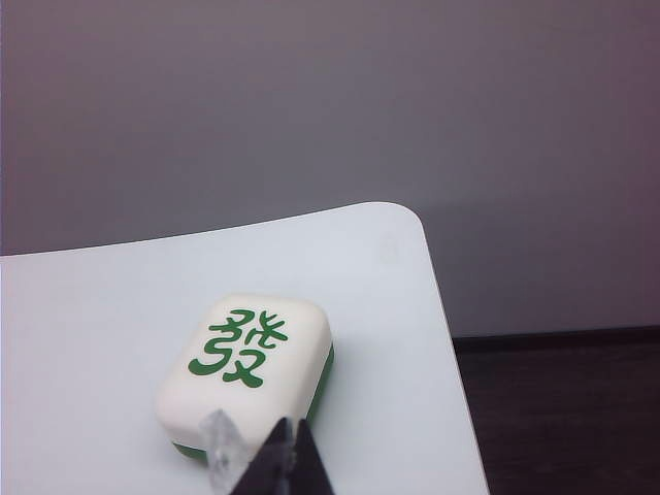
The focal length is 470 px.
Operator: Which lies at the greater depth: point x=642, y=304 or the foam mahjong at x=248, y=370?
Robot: Point x=642, y=304.
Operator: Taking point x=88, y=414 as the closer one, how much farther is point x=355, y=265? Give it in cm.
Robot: 8.6 cm.
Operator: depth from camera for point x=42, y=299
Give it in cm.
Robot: 43.3 cm.
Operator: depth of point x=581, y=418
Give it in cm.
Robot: 111.6 cm.
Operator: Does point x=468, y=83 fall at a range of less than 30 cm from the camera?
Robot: No.
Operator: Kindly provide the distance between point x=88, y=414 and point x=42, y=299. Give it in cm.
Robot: 15.6 cm.
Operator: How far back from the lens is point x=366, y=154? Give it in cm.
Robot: 79.2 cm.
